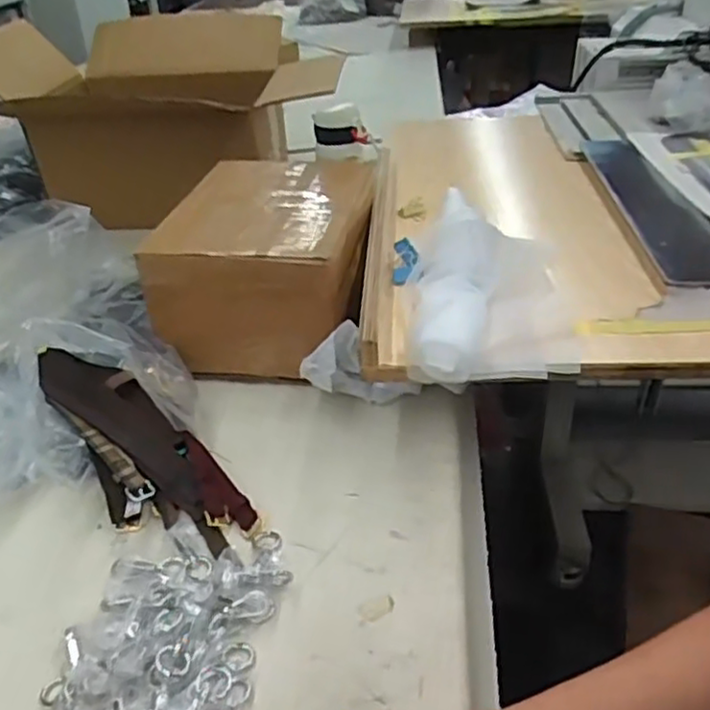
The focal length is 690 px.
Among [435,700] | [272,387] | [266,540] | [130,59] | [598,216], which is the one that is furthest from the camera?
[130,59]

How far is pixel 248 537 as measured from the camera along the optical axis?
571 mm

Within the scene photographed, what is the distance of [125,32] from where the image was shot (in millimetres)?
1263

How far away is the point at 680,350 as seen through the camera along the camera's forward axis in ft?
1.968

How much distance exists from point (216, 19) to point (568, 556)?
118.0cm

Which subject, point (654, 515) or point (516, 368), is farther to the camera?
point (654, 515)

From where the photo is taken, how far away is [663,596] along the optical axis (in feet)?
4.256

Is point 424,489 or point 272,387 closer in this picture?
point 424,489

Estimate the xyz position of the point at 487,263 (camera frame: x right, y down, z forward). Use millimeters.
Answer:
(132, -91, 684)

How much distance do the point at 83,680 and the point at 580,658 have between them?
99.5 centimetres

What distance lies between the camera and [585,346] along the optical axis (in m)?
0.600

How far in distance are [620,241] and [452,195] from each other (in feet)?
0.673

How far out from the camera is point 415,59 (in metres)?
2.273

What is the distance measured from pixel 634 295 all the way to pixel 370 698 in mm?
453

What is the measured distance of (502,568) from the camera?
1.338m

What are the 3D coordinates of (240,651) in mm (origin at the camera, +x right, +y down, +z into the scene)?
(-80, 208, 482)

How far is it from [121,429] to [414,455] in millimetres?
274

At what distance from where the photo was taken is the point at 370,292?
651 millimetres

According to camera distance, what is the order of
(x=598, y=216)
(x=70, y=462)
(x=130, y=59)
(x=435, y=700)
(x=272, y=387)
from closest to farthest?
(x=435, y=700), (x=70, y=462), (x=272, y=387), (x=598, y=216), (x=130, y=59)

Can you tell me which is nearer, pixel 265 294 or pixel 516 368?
pixel 516 368

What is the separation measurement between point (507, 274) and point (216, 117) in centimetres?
51.0

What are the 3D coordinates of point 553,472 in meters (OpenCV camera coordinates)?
(0.432, 0.257, 1.503)

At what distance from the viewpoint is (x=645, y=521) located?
1.419m
